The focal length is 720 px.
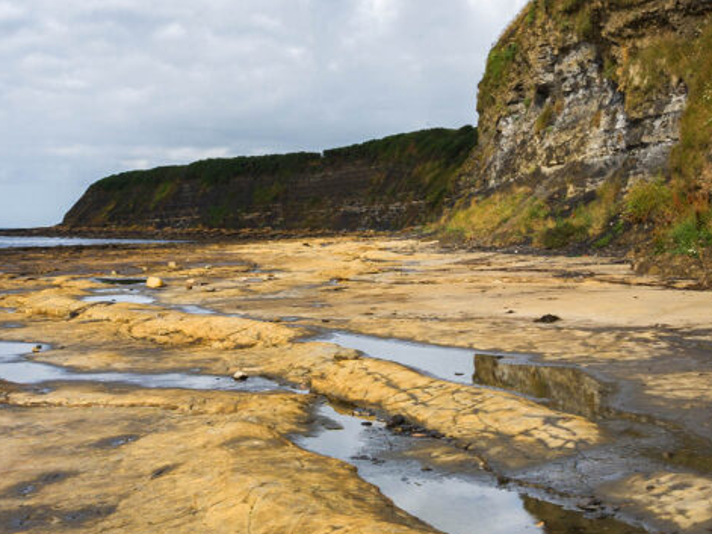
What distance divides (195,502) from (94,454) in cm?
148

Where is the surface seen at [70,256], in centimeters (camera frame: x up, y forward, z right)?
(46, 3776, -1447)

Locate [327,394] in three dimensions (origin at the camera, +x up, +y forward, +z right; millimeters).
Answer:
(-1255, 7052, -267)

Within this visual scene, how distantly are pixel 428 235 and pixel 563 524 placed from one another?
3241cm

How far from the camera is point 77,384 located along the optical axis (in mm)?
7684

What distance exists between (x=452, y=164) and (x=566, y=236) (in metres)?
37.9

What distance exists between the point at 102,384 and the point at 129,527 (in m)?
4.17

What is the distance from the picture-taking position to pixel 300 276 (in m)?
19.2

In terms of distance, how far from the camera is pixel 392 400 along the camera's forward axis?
642 centimetres

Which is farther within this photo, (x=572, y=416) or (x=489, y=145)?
(x=489, y=145)

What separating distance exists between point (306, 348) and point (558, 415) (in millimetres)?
3742

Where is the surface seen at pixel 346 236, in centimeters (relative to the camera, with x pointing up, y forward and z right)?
(187, 4672, -48)

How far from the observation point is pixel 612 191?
2047 cm

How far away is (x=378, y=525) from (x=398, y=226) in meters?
55.1

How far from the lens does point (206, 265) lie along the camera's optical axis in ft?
83.8

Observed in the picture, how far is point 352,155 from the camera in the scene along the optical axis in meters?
71.6

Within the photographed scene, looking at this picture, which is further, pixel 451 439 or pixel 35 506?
pixel 451 439

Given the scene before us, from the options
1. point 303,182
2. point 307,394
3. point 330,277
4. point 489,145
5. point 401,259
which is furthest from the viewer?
point 303,182

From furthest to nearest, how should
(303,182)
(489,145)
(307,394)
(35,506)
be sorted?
(303,182) → (489,145) → (307,394) → (35,506)

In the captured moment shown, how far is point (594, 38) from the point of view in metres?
23.7

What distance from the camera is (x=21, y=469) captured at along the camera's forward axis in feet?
15.8

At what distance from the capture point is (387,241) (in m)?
36.1

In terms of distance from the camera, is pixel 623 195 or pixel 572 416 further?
pixel 623 195
